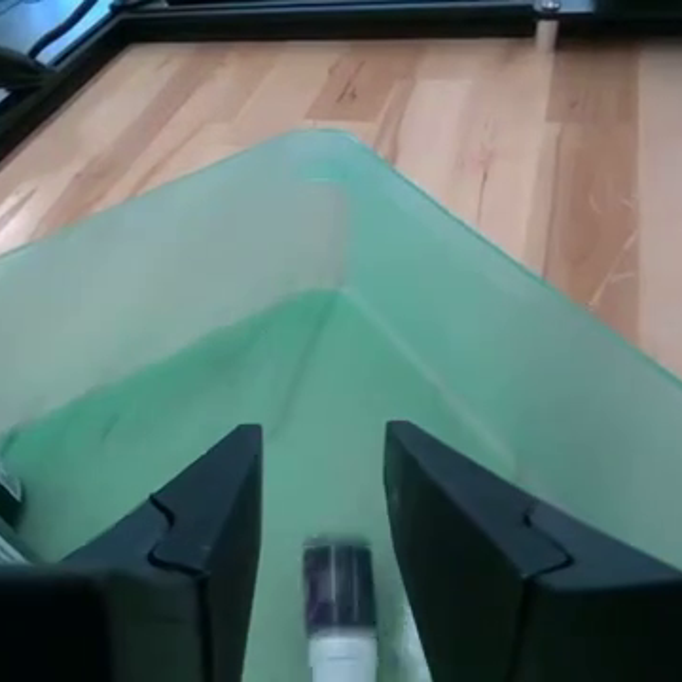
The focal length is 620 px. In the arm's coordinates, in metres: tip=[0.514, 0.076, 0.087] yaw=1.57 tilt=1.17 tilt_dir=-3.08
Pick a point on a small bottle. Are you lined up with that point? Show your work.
Small bottle: at (336, 605)
Spot straight below the gripper: (349, 607)
Error right in the picture ≈ -0.003 m
Error up in the picture ≈ 0.001 m
Picture right, in the arm's axes = (cos(yaw), sin(yaw)) = (cos(1.57), sin(1.57)) = (0.001, 1.000)
Picture up, in the arm's axes = (-sin(yaw), cos(yaw)) = (-1.000, 0.001)
Move = error right * picture right + error up * picture up = -0.003 * (0.001, 1.000) + 0.001 * (-1.000, 0.001) = (-0.001, -0.003) m
New position = tip + move = (0.514, 0.076) + (-0.001, -0.003) = (0.513, 0.073) m
Distance to move = sqrt((-0.001)^2 + (-0.003)^2) = 0.003 m
Lined up (within 0.02 m)? 0.003 < 0.02, so yes
